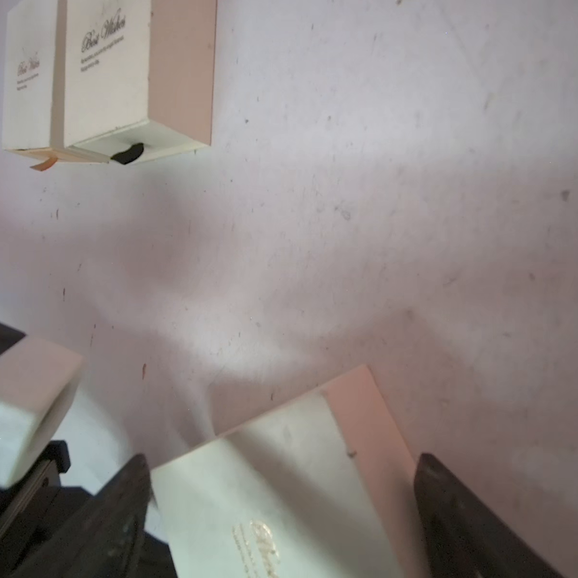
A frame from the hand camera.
Prompt: how far to the box at pixel (140, 51) from the fingertips
I need it in centimetres.
Response: around 16.9 cm

